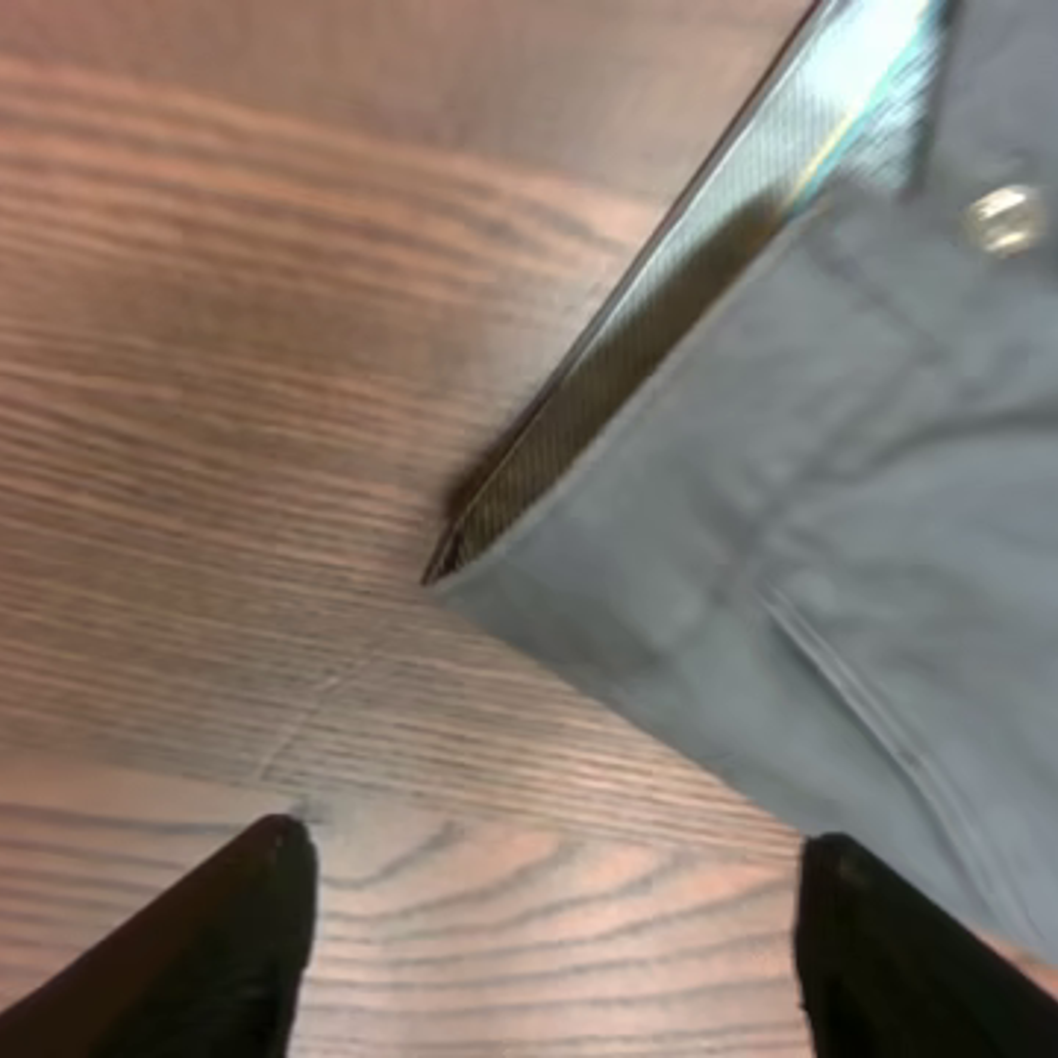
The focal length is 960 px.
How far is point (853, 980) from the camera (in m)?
0.078
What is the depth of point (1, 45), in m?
0.206
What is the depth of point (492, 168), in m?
0.219
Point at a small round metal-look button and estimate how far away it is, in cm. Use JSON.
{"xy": [1006, 218], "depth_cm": 23.0}
